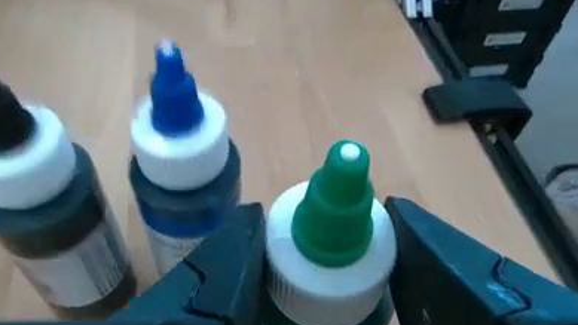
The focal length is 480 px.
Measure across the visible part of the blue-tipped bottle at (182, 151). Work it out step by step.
Real span ≈ 3.1 cm
Endpoints: (129, 168), (229, 138)
Span in pixels = √((229 − 129)² + (168 − 138)²) = 104 px
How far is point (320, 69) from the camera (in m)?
0.288
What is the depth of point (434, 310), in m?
0.078
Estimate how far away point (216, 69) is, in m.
0.287
